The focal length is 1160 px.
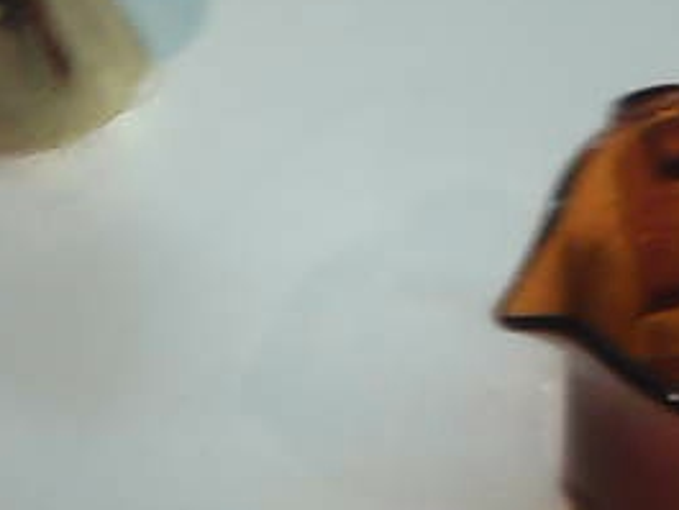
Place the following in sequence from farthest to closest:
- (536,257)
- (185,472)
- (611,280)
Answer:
(185,472)
(611,280)
(536,257)

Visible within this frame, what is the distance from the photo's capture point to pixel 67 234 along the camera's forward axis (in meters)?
0.245

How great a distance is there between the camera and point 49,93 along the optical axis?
0.841 ft

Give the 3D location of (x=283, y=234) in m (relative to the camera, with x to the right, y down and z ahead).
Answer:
(-0.011, -0.004, 0.238)

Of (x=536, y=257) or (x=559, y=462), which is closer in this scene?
(x=536, y=257)

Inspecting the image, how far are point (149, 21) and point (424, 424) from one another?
133 mm

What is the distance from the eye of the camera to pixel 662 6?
270 mm

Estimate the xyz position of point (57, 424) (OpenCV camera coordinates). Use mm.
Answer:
(-51, 31, 217)

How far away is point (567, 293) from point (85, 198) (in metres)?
0.126

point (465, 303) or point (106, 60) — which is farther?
point (106, 60)

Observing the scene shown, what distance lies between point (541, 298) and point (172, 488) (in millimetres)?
84

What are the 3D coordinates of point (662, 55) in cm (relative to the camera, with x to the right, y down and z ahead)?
(7.3, -4.5, 25.9)

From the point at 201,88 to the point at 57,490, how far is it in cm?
10.1

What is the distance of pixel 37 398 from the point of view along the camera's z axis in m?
0.221

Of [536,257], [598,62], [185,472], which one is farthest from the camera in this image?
[598,62]

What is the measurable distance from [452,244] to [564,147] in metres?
0.035

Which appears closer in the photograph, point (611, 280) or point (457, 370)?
point (611, 280)

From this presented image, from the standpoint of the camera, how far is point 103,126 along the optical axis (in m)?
0.264

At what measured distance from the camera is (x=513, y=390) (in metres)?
0.209

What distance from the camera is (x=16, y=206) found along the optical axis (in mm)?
252

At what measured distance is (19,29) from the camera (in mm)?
248

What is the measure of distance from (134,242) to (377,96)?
64mm

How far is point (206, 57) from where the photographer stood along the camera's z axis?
276mm
